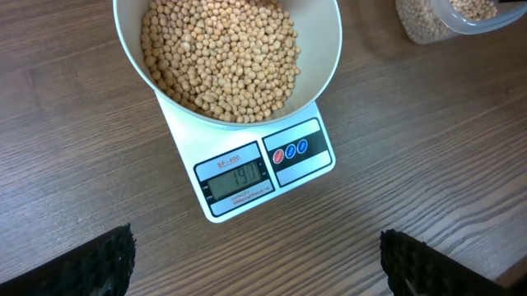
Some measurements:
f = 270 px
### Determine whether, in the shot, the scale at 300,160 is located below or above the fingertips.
above

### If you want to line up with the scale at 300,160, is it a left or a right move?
right

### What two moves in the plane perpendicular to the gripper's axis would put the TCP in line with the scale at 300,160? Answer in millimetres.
39 millimetres right / 65 millimetres down

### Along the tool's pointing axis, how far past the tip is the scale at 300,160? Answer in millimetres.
179 millimetres

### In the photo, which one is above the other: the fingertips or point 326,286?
the fingertips

